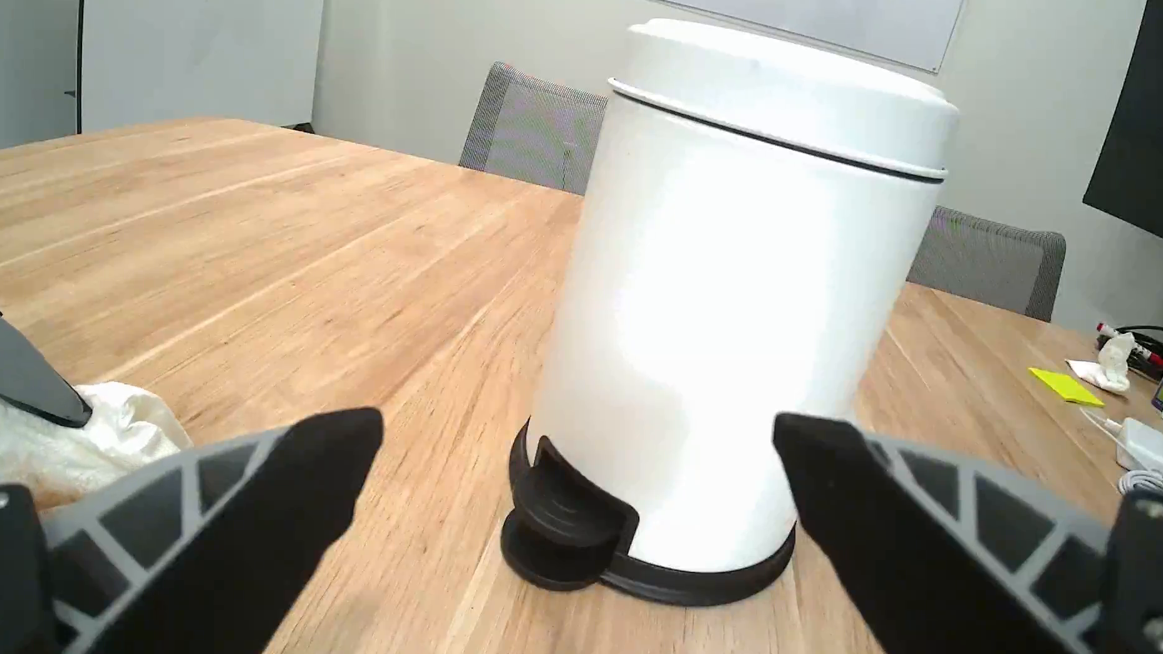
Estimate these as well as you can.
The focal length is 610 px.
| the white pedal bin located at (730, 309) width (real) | 15.0 cm |
